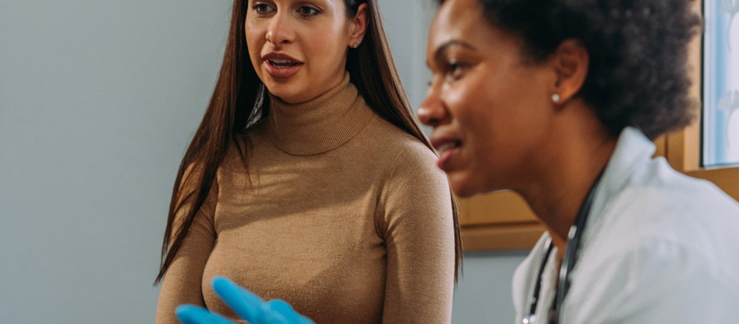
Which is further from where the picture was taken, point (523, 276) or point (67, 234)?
point (67, 234)

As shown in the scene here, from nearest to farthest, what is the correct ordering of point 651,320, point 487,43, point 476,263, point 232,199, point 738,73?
point 651,320
point 487,43
point 232,199
point 738,73
point 476,263

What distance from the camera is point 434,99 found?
1025 mm

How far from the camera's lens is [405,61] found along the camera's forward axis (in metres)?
3.06

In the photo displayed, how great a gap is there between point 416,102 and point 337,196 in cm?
163

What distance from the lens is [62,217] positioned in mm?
3042

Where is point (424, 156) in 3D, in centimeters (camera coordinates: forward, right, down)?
(152, 8, -1)

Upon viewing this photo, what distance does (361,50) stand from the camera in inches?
63.8

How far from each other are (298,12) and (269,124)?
0.20 m

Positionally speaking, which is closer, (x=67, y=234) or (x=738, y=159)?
(x=738, y=159)

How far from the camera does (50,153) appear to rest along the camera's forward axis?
119 inches

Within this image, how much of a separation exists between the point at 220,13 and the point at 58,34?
566 millimetres

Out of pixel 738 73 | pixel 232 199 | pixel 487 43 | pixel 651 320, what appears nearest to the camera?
pixel 651 320

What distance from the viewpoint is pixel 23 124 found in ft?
9.80

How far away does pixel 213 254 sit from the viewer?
1578 millimetres

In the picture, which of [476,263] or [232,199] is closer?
[232,199]

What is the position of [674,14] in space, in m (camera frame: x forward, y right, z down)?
(1.01, 0.29, -0.14)

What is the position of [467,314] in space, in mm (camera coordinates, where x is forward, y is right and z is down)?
(2894, 267, 416)

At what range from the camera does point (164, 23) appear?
10.8ft

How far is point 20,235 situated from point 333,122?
1.70 metres

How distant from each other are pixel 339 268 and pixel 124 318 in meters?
1.88

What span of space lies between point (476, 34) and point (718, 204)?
0.27 metres

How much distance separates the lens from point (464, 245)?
2961 mm
